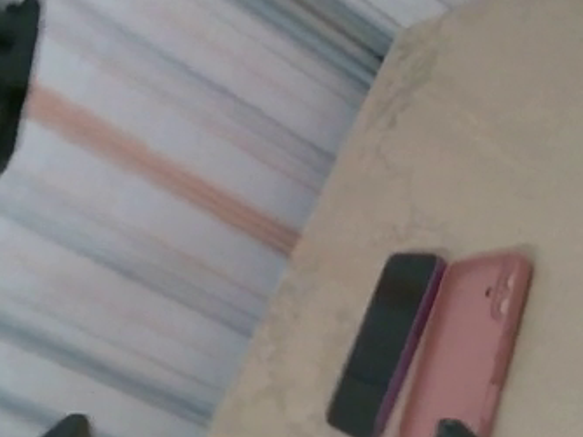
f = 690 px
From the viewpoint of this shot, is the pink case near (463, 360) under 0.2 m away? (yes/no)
No.
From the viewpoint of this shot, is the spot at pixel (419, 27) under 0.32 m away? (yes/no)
No.
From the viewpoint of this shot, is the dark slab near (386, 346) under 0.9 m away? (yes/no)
Yes.
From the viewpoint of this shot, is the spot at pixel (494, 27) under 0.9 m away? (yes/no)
Yes.
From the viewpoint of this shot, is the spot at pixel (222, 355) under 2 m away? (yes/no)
Yes.
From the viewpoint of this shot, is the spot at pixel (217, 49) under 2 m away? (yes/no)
Yes.
